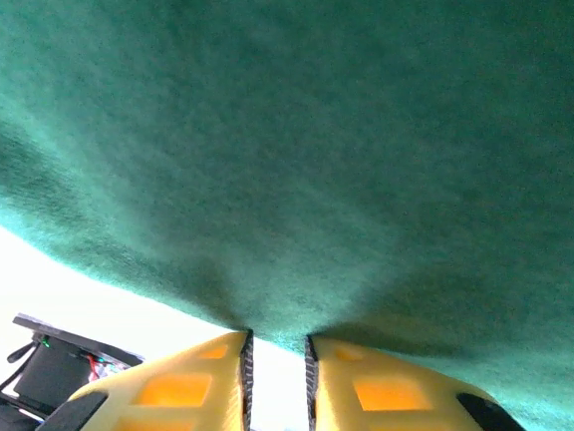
How far from the camera would you say the point at x=64, y=154 is? Round it.

around 7cm

Of the two, the point at x=531, y=406 and the point at x=55, y=125, which one is farther back?

the point at x=531, y=406

Range to the point at x=146, y=388? Round it.

around 7cm

The point at x=78, y=383 — depth? Round it.

around 40cm

What's the distance to the point at x=117, y=228 from the camera position? Round it.

around 8cm

